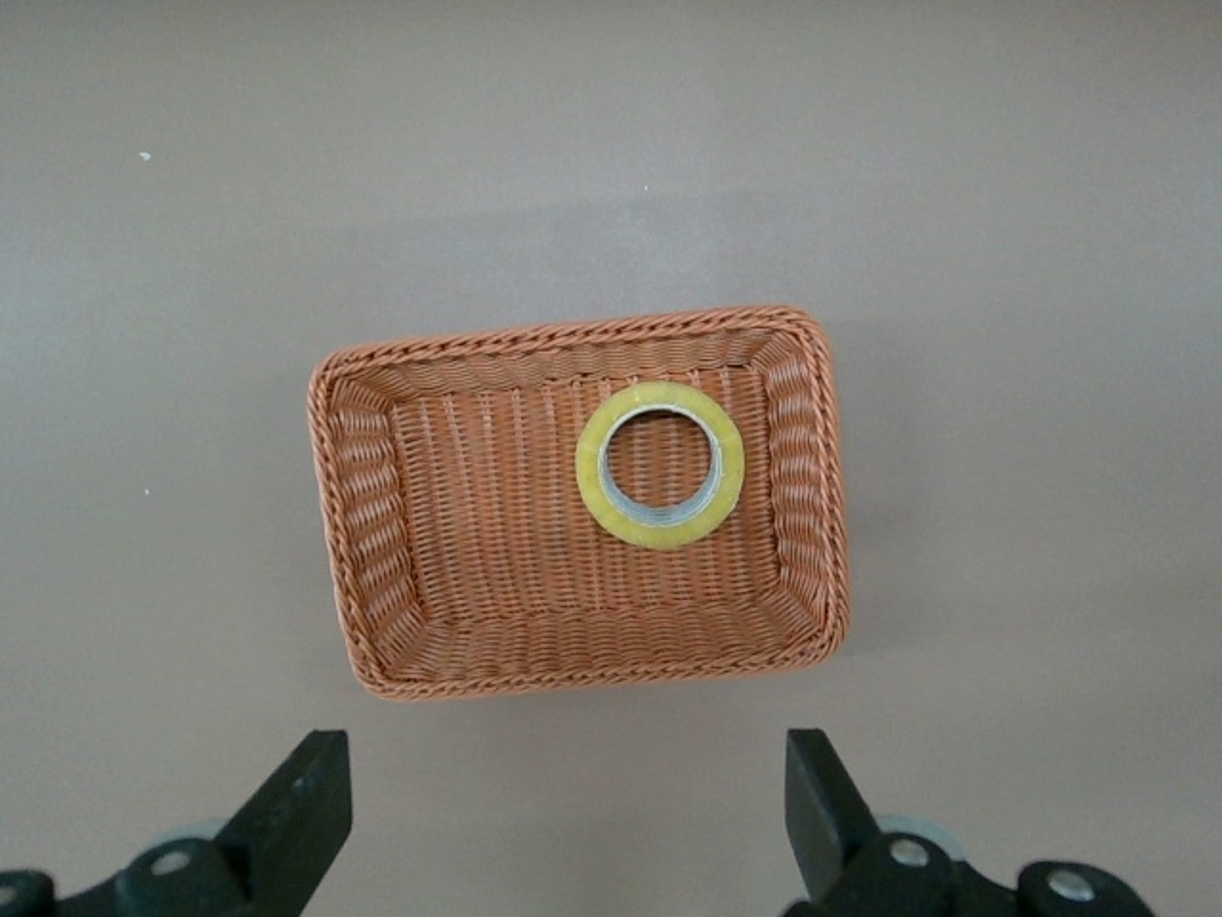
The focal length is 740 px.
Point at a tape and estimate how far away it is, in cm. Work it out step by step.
Position in the image: (589, 472)
Edge pixels: (576, 475), (743, 454)
Size in pixels = sqrt((743 - 576)**2 + (475 - 454)**2) = 168 px
Actual size ~ 11.1 cm
Depth = focal length * actual size / size in pixels = 740 * 11.1 / 168 = 48.9 cm
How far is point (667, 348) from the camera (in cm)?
49.8
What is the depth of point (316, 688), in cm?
57.6
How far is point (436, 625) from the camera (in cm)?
56.0
